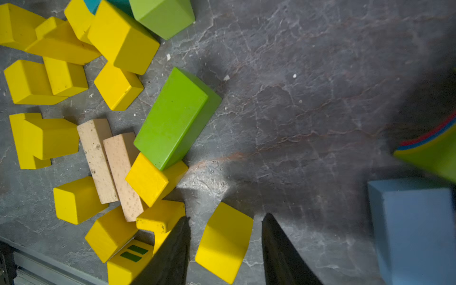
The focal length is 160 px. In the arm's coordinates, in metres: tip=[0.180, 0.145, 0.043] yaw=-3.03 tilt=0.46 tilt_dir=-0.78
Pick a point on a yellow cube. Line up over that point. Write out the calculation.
Yellow cube: pixel (225, 239)
Going straight down, the gripper lands at: (238, 199)
Gap right in the image ~ -0.002 m
Gap up in the image ~ -0.012 m
Image right, in the arm's axes = (cos(yaw), sin(yaw)) = (cos(-3.03), sin(-3.03)) = (-0.994, -0.111)
Image up, in the arm's axes = (-sin(yaw), cos(yaw)) = (0.111, -0.994)
Move = gap right * image right + gap up * image up = -0.002 * (-0.994, -0.111) + (-0.012) * (0.111, -0.994) = (0.001, 0.012) m
Goal = tip + move = (0.180, 0.145) + (0.001, 0.012) = (0.181, 0.157) m
Length of the move = sqrt(0.001**2 + 0.012**2) = 0.012 m
Lined up before the move (within 0.02 m)? 0.012 < 0.02, so yes
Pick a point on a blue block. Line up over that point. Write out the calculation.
Blue block: pixel (412, 211)
Going straight down, the gripper lands at: (238, 199)
Gap right in the image ~ 0.097 m
Gap up in the image ~ 0.016 m, after correcting for the viewing angle (in raw pixels, the point is below the landing spot)
Image right, in the arm's axes = (cos(yaw), sin(yaw)) = (cos(-3.03), sin(-3.03)) = (-0.994, -0.111)
Image up, in the arm's axes = (-sin(yaw), cos(yaw)) = (0.111, -0.994)
Move = gap right * image right + gap up * image up = 0.097 * (-0.994, -0.111) + 0.016 * (0.111, -0.994) = (-0.095, -0.027) m
Goal = tip + move = (0.180, 0.145) + (-0.095, -0.027) = (0.085, 0.118) m
Length of the move = sqrt((-0.095)**2 + (-0.027)**2) = 0.099 m
Lined up before the move (within 0.02 m)? 0.099 >= 0.02, so no
